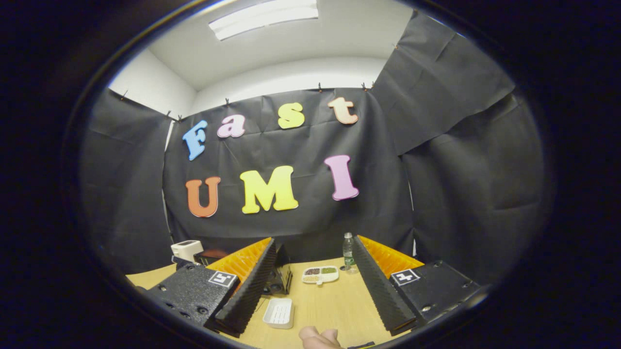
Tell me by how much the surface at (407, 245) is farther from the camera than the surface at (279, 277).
43.0 cm

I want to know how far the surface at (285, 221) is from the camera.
90.3 cm

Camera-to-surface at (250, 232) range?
87.9 cm

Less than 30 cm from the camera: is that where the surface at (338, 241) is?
no

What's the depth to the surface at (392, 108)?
92.9 cm

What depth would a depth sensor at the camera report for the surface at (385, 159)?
98.5 cm

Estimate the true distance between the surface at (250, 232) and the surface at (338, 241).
55.5 cm

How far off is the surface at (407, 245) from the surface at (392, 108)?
111.8 cm

